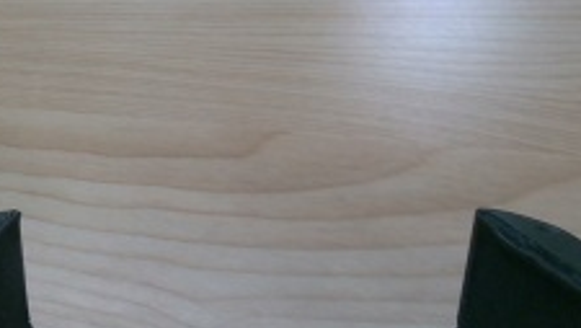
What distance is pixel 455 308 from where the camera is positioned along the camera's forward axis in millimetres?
159

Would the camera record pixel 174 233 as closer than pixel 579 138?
Yes

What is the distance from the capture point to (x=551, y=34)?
0.226 meters

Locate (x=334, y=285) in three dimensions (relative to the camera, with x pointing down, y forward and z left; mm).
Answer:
(35, 163, -12)

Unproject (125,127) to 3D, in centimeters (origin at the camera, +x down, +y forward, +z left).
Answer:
(-1.3, 20.2, 6.1)

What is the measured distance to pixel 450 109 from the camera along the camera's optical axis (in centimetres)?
20.4

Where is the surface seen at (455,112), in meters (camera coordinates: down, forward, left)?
(-0.017, 0.203, -0.055)

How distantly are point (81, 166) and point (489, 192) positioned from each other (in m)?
0.134

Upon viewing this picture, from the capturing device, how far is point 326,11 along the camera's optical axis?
23.9 centimetres

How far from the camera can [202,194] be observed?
0.183 metres

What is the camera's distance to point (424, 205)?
180 mm

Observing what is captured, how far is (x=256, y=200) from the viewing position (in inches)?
7.13

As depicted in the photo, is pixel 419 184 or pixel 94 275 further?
pixel 419 184

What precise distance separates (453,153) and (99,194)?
0.117 m

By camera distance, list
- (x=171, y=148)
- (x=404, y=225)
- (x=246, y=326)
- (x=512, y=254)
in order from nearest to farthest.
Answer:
(x=512, y=254) < (x=246, y=326) < (x=404, y=225) < (x=171, y=148)

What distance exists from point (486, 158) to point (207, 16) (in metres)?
0.124

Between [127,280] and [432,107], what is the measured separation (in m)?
0.119

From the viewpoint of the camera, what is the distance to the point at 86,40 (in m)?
0.233

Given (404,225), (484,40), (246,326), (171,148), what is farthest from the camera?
(484,40)

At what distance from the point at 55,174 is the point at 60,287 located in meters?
0.046

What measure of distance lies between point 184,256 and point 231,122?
56 millimetres

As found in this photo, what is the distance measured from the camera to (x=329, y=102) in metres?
0.207

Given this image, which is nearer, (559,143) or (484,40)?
(559,143)
